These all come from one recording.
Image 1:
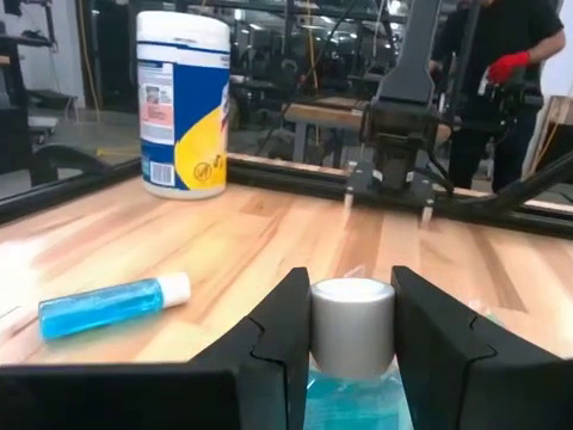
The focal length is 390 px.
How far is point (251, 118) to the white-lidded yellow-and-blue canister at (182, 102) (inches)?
173.4
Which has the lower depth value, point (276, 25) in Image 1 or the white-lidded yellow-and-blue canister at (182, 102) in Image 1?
white-lidded yellow-and-blue canister at (182, 102) in Image 1
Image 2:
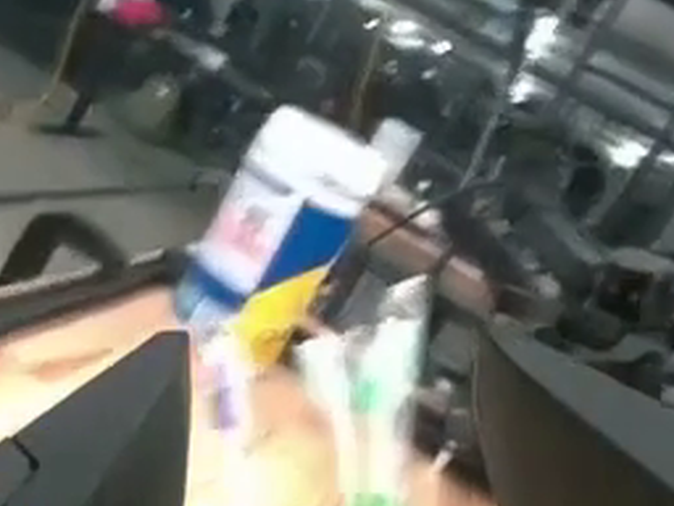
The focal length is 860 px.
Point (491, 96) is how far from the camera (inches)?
185.8
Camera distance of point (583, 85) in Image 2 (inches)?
183.5
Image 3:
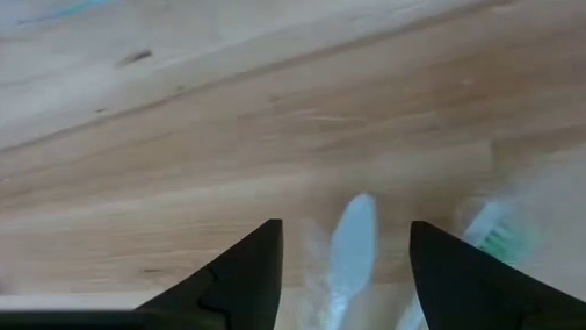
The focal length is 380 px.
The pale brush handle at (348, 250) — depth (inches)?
4.9
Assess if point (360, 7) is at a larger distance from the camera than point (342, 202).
no
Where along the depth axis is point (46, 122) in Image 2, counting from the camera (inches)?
180.8
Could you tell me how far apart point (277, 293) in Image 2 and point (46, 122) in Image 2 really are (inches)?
167.9
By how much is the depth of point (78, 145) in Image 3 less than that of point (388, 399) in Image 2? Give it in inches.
8.1
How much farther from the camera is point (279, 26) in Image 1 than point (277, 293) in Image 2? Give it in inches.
141.1
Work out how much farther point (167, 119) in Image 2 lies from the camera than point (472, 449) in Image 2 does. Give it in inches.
167.5
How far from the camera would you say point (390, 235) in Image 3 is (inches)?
4.6
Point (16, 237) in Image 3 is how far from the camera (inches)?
7.7
